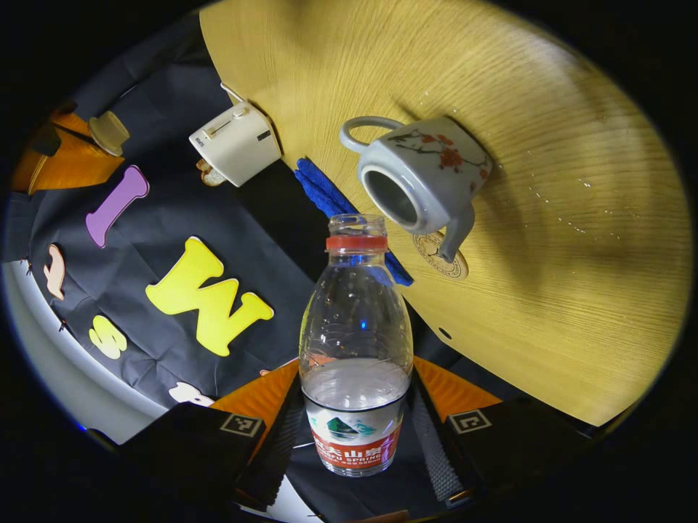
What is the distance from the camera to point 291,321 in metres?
0.624

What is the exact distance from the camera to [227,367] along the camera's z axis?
0.612 meters

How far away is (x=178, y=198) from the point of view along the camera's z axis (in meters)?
0.500

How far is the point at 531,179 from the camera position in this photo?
10.6cm

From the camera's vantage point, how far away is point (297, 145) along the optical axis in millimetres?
397

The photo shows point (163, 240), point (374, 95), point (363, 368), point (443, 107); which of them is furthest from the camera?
point (163, 240)

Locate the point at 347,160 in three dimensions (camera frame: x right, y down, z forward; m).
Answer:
(-0.004, -0.164, 0.303)

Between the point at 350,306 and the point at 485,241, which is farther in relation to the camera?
the point at 485,241

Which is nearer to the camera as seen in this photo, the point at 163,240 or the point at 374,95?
the point at 374,95

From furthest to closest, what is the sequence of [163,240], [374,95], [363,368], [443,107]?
[163,240], [374,95], [443,107], [363,368]

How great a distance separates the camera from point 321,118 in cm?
25.4

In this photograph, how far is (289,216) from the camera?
1.936 ft

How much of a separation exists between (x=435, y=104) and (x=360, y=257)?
0.444 feet

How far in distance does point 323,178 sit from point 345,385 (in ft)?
1.379

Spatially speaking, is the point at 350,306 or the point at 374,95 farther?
the point at 374,95

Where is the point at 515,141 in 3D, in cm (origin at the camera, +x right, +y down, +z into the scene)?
(9.9, -8.3, 9.4)

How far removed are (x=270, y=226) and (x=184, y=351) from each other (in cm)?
55.8

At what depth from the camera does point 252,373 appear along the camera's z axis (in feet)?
2.069

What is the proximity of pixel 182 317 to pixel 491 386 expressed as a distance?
1084mm

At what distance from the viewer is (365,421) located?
0.287 ft

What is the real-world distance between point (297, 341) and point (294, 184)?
50.4cm

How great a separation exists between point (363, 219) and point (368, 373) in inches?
3.06

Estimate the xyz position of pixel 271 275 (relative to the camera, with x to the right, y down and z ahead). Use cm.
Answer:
(-20.7, 4.2, 59.6)
